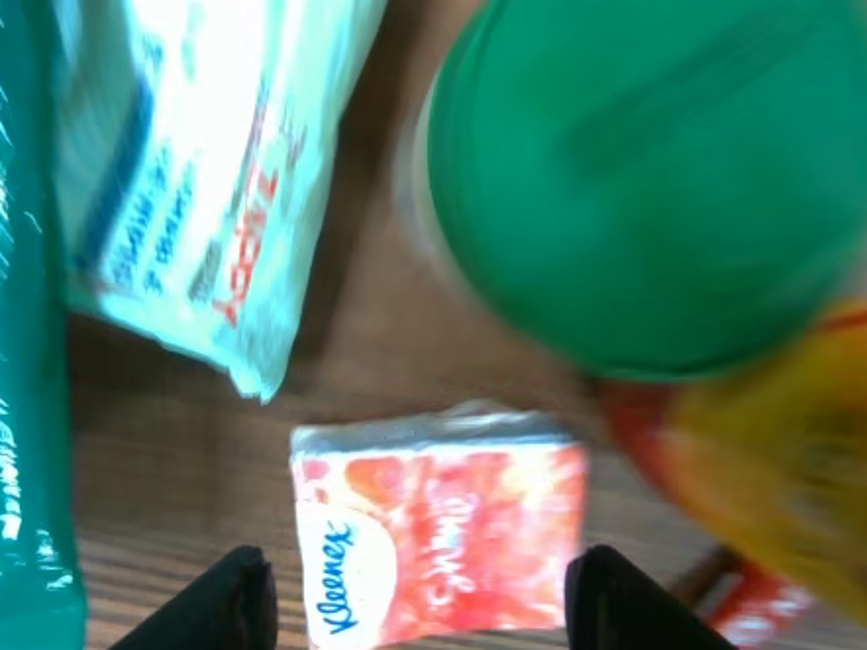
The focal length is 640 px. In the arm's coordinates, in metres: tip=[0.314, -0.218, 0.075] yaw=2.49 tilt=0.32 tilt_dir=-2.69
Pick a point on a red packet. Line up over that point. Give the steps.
Red packet: pixel (438, 493)
Where the gripper would land: (391, 464)
Error right in the image ~ 0.011 m
Error up in the image ~ -0.008 m
Image right, in the arm's axes = (cos(yaw), sin(yaw)) = (cos(2.49), sin(2.49)) = (-0.795, 0.606)
Image up, in the arm's axes = (-sin(yaw), cos(yaw)) = (-0.606, -0.795)
Move = error right * image right + error up * image up = 0.011 * (-0.795, 0.606) + (-0.008) * (-0.606, -0.795) = (-0.004, 0.013) m
Goal = tip + move = (0.314, -0.218) + (-0.004, 0.013) = (0.310, -0.205) m
Length of the move = sqrt((-0.004)**2 + 0.013**2) = 0.014 m
Lined up already (within 0.02 m)? 0.014 < 0.02, so yes
